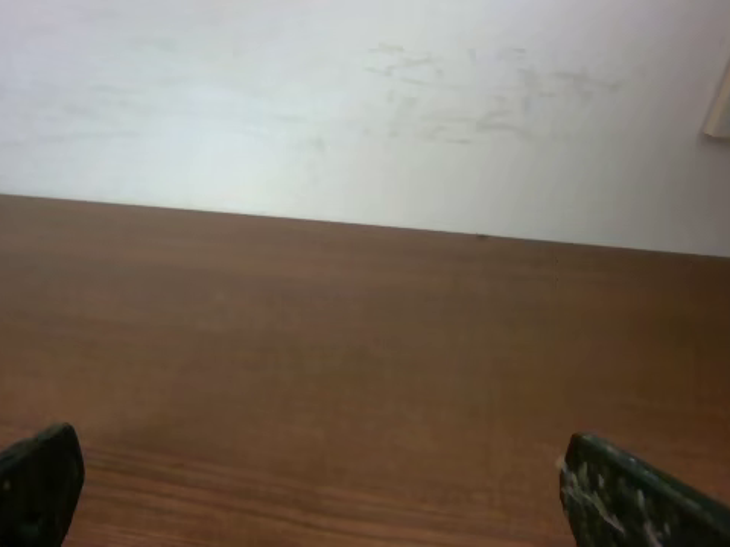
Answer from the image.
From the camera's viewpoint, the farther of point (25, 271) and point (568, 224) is point (568, 224).
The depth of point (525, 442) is 33.3 cm.
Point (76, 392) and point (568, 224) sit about 55.3 cm from each other.
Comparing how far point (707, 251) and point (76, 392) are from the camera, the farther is point (707, 251).
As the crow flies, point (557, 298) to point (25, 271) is 53.3 cm.
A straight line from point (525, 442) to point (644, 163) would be 40.2 cm long.
